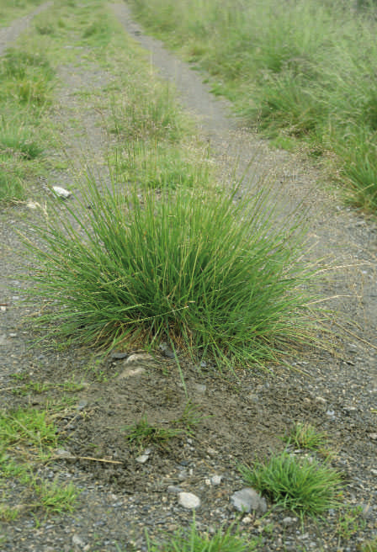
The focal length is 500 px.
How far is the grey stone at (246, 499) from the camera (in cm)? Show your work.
Endpoints: (230, 500), (265, 500)
Physical span ≈ 13.8 cm
Apparent span = 265 − 230 = 35 px
Distance from the camera = focal length × physical span / apparent span = 500 × 13.8 / 35 = 197.1 cm
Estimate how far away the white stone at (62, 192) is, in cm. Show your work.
Endpoints: (51, 188), (70, 196)
Physical span ≈ 19.8 cm
Apparent span = √((70 − 51)² + (196 − 188)²) = 21 px
Distance from the camera = focal length × physical span / apparent span = 500 × 19.8 / 21 = 471.4 cm
